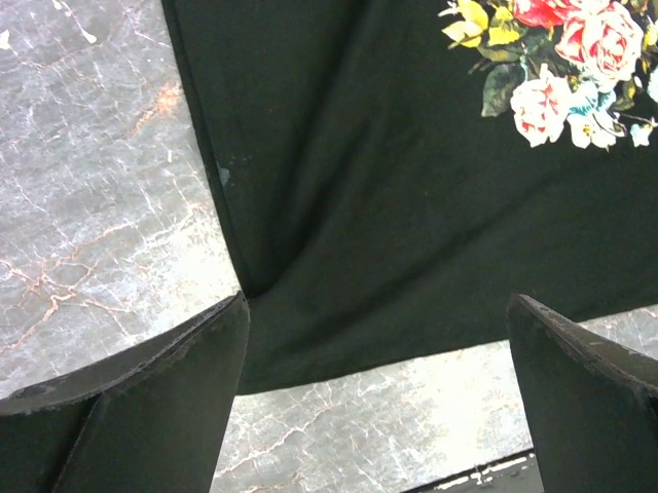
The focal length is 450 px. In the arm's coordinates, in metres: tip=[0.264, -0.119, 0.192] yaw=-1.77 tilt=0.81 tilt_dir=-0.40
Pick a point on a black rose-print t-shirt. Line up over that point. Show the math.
Black rose-print t-shirt: pixel (468, 151)
Where the gripper would land: (329, 252)
Error right in the picture ~ 0.107 m
Error up in the picture ~ 0.075 m
Picture right, in the arm's axes = (cos(yaw), sin(yaw)) = (cos(-1.77), sin(-1.77)) = (-0.198, -0.980)
Picture up, in the arm's axes = (-sin(yaw), cos(yaw)) = (0.980, -0.198)
Move = error right * picture right + error up * picture up = 0.107 * (-0.198, -0.980) + 0.075 * (0.980, -0.198) = (0.052, -0.120) m
Goal = tip + move = (0.264, -0.119) + (0.052, -0.120) = (0.316, -0.239) m
Length of the move = sqrt(0.052**2 + (-0.120)**2) = 0.131 m
Already lined up (within 0.02 m)? 0.131 >= 0.02, so no
